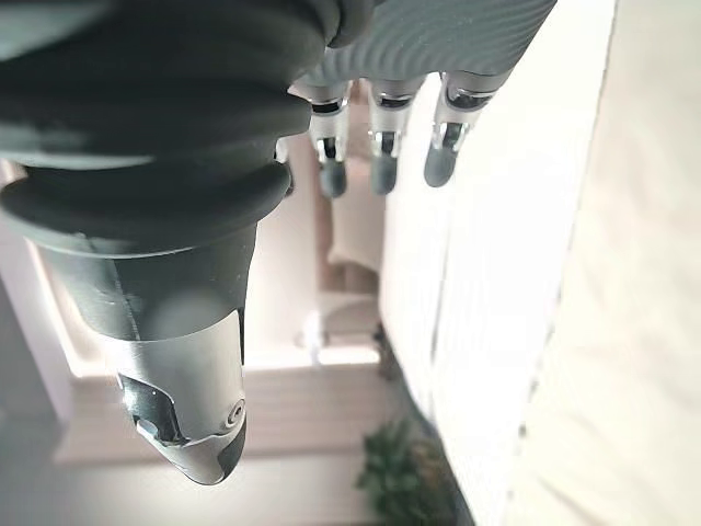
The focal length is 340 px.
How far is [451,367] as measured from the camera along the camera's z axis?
2.929 feet

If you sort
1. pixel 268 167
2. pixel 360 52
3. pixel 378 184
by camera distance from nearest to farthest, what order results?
pixel 268 167 → pixel 360 52 → pixel 378 184

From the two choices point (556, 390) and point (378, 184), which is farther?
point (556, 390)

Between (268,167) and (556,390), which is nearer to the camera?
(268,167)

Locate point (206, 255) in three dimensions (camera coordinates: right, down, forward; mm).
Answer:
(-23, -4, 61)

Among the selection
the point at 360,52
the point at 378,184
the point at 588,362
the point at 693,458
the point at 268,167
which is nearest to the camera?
the point at 268,167

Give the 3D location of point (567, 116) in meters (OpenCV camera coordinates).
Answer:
(0.338, -0.232, 0.510)

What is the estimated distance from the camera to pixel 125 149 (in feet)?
0.147

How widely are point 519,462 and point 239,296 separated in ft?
2.437

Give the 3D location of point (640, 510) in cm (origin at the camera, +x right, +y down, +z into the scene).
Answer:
(36.2, 28.0, 40.6)

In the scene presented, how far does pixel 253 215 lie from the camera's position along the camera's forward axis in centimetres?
6.3

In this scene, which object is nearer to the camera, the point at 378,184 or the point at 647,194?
the point at 378,184

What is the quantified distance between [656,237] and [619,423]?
23.5 cm

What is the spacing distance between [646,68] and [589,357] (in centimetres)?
36.1

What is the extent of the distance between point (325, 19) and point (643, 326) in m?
0.512

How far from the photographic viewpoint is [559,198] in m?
0.530

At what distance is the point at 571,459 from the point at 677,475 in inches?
6.42

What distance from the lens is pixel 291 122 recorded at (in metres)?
0.066

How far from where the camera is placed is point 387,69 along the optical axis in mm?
100

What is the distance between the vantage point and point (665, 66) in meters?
0.374

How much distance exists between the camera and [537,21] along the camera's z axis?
86mm

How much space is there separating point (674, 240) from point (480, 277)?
15.04 inches

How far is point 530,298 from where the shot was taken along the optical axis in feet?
1.947
